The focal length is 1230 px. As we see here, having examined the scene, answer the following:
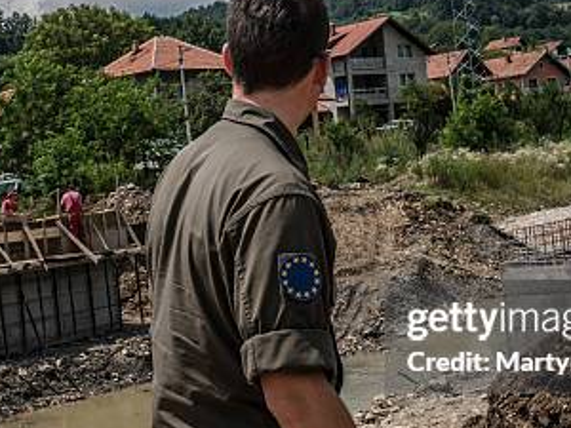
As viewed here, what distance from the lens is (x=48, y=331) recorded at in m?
26.4

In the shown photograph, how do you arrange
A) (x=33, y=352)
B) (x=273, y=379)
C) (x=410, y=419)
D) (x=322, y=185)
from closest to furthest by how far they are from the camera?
(x=273, y=379), (x=410, y=419), (x=33, y=352), (x=322, y=185)

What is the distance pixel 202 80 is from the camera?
5764cm

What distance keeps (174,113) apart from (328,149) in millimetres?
6729

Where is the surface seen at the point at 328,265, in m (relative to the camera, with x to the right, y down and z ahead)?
(0.09, 0.11, 2.60)

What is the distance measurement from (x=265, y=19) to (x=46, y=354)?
933 inches

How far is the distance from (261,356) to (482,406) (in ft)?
37.4

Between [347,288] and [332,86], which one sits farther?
[332,86]

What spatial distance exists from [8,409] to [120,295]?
944 centimetres

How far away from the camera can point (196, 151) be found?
284 cm

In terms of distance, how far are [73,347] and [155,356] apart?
78.9 feet

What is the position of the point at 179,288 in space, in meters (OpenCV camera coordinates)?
(-0.24, 0.17, 2.75)

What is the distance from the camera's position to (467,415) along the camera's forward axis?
13412 mm

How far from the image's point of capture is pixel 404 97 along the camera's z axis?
58.6 metres

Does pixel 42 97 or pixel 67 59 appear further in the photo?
pixel 67 59

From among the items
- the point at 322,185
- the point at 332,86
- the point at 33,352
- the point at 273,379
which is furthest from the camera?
the point at 332,86

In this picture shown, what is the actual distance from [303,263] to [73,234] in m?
25.2

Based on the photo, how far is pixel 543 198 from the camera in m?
40.5

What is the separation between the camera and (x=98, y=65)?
75961 millimetres

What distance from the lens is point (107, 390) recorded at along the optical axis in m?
23.1

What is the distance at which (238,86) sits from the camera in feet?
9.39

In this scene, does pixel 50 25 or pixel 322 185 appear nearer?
pixel 322 185

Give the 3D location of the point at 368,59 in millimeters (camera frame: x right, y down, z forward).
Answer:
(4725, -8801, 70414)
